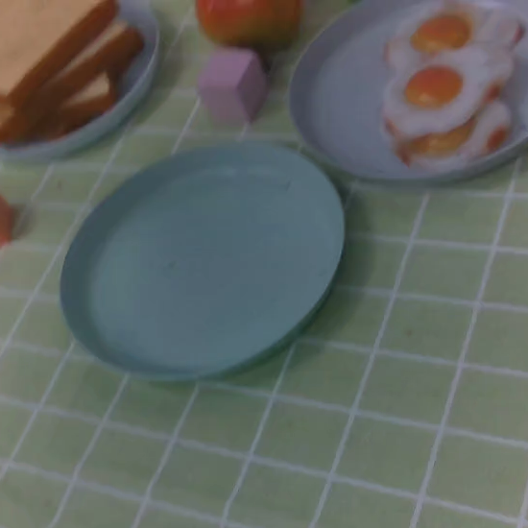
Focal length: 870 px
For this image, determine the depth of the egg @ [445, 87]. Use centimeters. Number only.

54.9

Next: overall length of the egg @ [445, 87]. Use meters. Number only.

0.087

